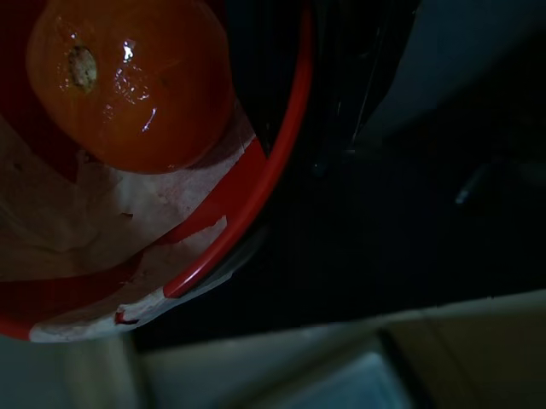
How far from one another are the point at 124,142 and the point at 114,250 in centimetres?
5.0

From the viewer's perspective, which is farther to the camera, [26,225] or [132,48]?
[26,225]

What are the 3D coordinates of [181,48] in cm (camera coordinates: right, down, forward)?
(-2.4, -4.3, 8.9)

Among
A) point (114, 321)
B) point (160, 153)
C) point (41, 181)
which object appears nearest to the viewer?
point (114, 321)

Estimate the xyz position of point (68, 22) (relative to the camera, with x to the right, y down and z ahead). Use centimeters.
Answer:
(-5.6, -5.1, 9.1)

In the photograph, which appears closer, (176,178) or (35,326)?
(35,326)

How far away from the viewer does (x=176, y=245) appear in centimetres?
11.5

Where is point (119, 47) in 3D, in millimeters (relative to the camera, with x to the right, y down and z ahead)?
(-40, -43, 87)

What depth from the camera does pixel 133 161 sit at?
0.333 ft

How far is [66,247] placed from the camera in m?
0.12

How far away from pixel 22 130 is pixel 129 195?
0.05m

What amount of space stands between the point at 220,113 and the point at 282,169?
0.05 metres

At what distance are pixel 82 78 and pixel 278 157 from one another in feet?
0.23

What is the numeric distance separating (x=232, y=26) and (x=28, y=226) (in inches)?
4.33

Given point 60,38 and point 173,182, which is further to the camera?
point 173,182

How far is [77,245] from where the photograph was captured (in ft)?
0.41

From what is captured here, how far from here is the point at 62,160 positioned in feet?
0.45

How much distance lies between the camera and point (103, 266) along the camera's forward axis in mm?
123

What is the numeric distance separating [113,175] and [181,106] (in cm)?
6.2

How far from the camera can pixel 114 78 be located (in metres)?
0.09

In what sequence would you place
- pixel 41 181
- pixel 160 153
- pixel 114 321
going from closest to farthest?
pixel 114 321 → pixel 160 153 → pixel 41 181

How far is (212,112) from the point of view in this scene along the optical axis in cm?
9.9

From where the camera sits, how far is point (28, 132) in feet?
0.44
